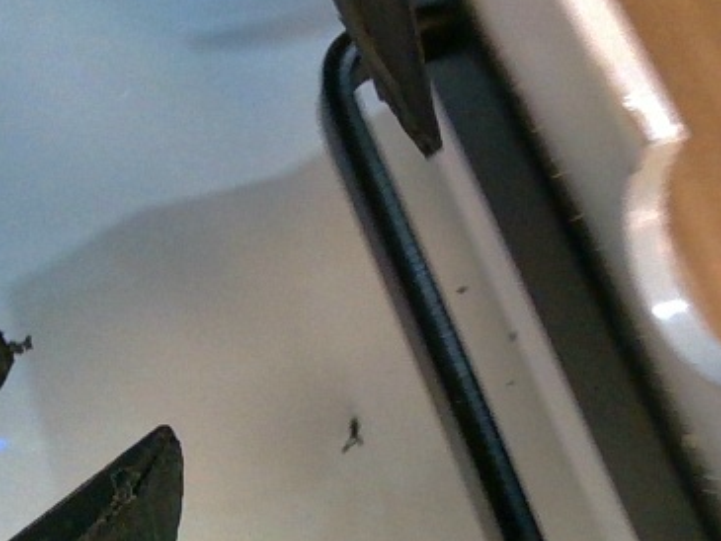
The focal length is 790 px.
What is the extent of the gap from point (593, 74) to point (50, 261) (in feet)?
0.801

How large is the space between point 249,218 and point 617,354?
0.216 m

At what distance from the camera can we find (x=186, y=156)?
0.335m

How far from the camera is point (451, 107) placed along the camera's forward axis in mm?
175

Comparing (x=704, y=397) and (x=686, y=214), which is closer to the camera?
(x=704, y=397)

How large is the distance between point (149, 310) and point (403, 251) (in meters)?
0.191

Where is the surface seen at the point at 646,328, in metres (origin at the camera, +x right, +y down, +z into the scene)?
(0.049, 0.010, 0.130)

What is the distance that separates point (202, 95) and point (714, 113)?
0.216 m

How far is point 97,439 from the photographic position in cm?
29.0

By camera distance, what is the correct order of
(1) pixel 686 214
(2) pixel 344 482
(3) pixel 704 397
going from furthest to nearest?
(2) pixel 344 482 > (1) pixel 686 214 > (3) pixel 704 397

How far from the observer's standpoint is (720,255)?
0.637 feet

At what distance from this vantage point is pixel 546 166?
0.149 m

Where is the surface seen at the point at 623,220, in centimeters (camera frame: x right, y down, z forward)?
(4.4, -0.8, 12.8)

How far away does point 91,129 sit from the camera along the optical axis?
335mm

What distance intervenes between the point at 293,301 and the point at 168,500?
0.219 meters

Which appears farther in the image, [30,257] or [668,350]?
[30,257]

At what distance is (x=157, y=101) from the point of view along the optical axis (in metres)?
0.343

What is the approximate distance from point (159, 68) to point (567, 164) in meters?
0.250

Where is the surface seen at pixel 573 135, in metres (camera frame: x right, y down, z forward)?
(0.038, -0.024, 0.138)

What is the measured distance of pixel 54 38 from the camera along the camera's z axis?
34.9 cm

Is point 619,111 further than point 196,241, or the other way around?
point 196,241

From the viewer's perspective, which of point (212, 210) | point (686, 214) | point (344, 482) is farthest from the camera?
point (212, 210)

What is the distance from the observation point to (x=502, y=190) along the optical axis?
16.1cm
